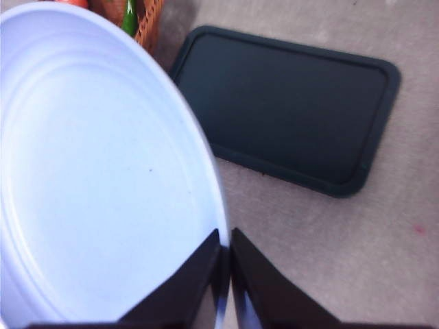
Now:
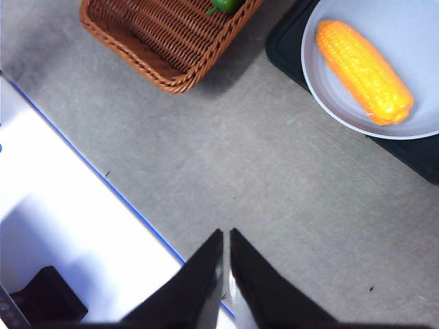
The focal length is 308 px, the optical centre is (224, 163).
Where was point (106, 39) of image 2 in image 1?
out of view
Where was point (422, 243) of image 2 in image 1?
[353, 262]
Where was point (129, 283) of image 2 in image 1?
out of view
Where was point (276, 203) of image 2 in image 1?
hidden
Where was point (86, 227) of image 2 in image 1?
out of view
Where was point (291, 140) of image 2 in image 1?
hidden
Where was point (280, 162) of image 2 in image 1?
hidden
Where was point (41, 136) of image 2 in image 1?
out of view
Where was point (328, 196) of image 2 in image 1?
hidden
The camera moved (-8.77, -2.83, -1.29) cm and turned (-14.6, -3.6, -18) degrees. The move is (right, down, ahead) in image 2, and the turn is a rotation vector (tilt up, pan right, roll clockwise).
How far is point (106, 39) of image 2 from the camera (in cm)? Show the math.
Match in image 1: out of view, so can't triangulate
Estimated depth: about 37.4 cm
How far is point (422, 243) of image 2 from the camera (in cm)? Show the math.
Match in image 1: (353, 262)
Lens distortion: small
With the camera's turn undone = (353, 262) rotated by (14.6, 3.6, 18) degrees = (343, 219)
Disparity in x = 343 - 422 = -79 px
Pixels from centre = 343 - 224 = 119 px
Depth = (focal length * move right - pixels from centre * move ahead) / disparity = (308 * (-8.77) - 119 * (-1.29)) / (-79) = (-2701.16 - (-153.51)) / (-79) = -2547.65 / (-79) = 32.2 cm
